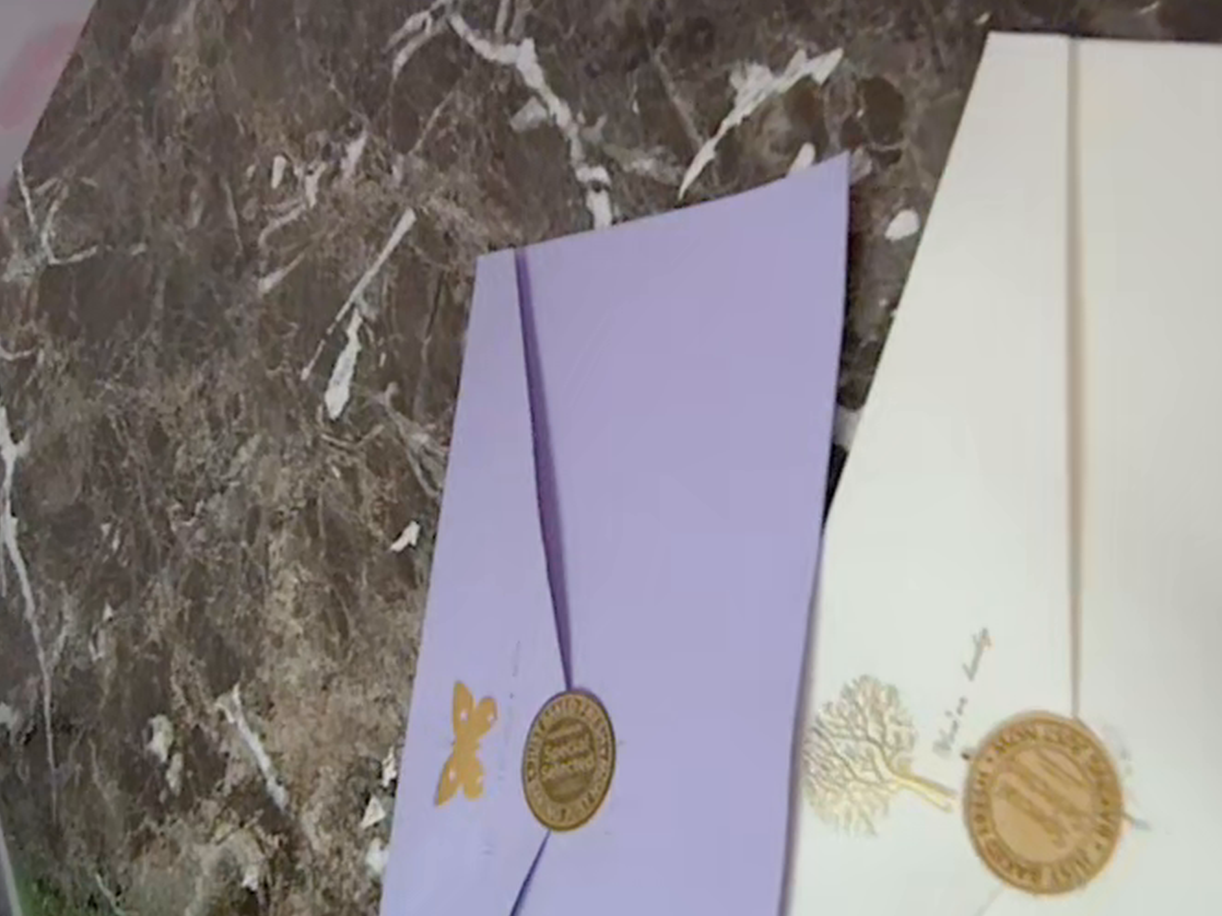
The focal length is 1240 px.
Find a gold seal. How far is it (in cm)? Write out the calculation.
Position in the image: (1045, 789)
Endpoints: (963, 803), (1123, 803)
Size in the image = 1123 − 963 = 160 px
Real size ≈ 2.4 cm
Distance = focal length × real size ÷ size in the image = 1240 × 2.4 ÷ 160 = 18.6 cm
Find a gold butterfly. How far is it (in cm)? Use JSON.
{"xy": [469, 706], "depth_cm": 27.4}
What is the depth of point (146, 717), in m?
0.364
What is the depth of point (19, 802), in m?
0.407
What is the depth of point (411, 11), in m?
0.350
